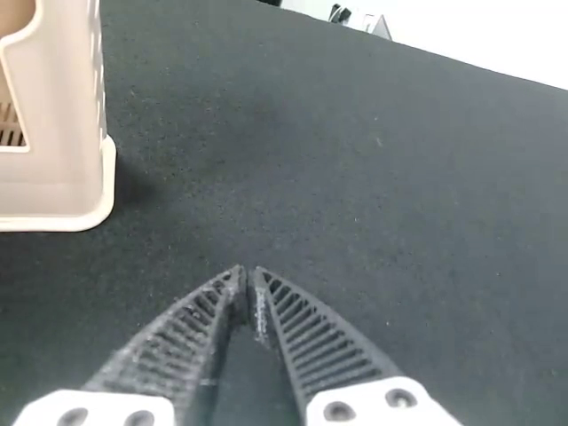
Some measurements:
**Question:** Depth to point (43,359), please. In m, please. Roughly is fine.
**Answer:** Approximately 0.16 m

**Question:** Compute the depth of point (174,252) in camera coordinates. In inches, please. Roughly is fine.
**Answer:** Approximately 8 in

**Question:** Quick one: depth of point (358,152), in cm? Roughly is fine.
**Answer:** Approximately 28 cm

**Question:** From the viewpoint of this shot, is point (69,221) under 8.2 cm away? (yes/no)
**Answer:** No

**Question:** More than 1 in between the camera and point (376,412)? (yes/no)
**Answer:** Yes

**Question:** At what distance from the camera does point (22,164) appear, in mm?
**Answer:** Approximately 165 mm

